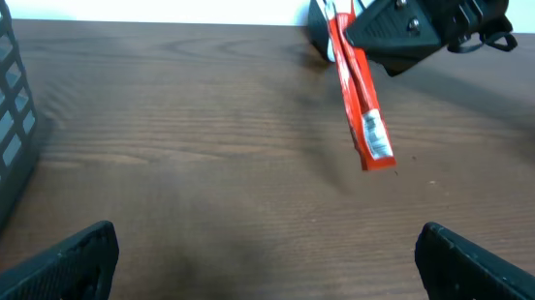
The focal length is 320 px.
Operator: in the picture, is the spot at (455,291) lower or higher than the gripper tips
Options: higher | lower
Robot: lower
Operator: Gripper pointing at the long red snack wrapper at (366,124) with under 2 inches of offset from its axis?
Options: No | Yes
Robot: No
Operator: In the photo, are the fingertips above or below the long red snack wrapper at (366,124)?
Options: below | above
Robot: below
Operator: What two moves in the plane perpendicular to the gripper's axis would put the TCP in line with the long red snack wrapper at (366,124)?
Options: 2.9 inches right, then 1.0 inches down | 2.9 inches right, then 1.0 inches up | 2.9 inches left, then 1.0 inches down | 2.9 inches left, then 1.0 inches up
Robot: 2.9 inches right, then 1.0 inches down
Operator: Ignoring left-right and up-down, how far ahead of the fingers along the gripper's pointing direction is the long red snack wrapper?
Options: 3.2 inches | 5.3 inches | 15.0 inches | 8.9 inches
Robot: 5.3 inches
